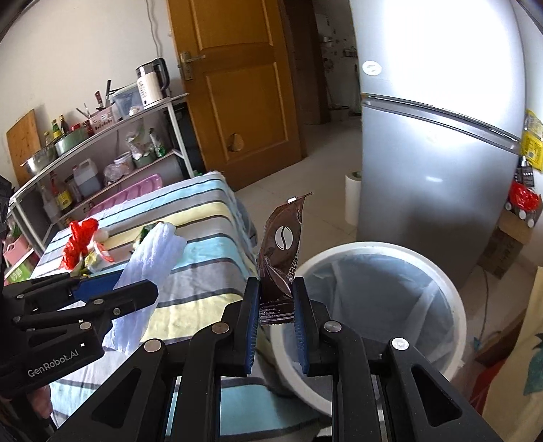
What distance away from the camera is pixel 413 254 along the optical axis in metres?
0.268

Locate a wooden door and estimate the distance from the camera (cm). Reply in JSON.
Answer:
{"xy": [239, 77], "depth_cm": 116.2}

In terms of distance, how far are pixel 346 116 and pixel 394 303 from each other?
10.622 ft

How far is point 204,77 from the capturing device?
3.405 ft

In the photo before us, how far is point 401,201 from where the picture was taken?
0.600m

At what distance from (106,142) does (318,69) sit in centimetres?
258.0

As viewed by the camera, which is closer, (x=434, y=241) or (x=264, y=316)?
(x=264, y=316)

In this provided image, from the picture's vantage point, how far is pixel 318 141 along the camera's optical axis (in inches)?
84.42

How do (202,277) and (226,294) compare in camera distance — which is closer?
(226,294)

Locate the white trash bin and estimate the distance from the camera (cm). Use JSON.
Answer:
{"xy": [455, 305], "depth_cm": 18.8}

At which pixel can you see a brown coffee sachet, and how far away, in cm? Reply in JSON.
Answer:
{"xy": [280, 258], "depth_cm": 12.4}

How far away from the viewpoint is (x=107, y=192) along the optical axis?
3.727 ft

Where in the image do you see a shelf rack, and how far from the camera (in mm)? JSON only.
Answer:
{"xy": [95, 150], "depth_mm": 1061}

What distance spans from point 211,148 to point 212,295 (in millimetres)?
1216

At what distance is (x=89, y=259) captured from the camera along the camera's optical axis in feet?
0.948

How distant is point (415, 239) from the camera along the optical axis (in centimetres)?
60.8

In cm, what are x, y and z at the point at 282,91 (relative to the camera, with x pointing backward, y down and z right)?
(-137.8, -91.0, 7.3)

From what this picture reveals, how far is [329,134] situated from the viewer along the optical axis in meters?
2.317

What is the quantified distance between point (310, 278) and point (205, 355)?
0.251 m

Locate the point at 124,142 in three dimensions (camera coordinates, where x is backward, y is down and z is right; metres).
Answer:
(-1.183, -0.536, -0.985)

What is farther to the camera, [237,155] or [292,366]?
[237,155]
